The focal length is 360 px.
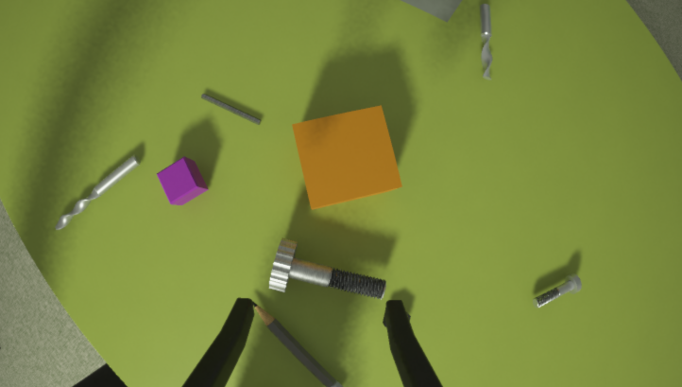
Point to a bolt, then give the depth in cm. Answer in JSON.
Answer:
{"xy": [319, 274], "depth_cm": 24.9}

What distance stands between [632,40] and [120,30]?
58.8 cm

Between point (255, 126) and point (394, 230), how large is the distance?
0.139 meters

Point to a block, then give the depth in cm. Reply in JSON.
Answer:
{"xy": [347, 157], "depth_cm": 23.7}

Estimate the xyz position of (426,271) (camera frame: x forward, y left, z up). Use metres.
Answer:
(0.281, -0.070, -0.063)

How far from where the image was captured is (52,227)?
260 millimetres

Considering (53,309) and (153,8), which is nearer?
(153,8)

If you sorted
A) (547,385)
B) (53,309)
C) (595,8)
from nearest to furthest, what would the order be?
(547,385)
(595,8)
(53,309)

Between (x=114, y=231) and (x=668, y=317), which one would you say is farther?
(x=668, y=317)

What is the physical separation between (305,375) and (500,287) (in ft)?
0.598

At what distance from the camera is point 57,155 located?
26.5cm

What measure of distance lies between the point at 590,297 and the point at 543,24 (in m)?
0.287

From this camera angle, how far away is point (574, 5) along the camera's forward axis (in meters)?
0.313

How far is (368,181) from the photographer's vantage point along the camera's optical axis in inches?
9.31

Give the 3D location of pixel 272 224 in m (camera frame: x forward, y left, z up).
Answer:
(0.276, 0.054, -0.024)

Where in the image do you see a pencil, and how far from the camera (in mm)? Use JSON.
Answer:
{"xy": [299, 352], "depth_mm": 261}

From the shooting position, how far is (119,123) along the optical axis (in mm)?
271

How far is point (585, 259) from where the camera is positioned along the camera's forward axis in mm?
293

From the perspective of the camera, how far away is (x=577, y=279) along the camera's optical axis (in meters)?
0.273

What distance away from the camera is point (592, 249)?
0.294 metres
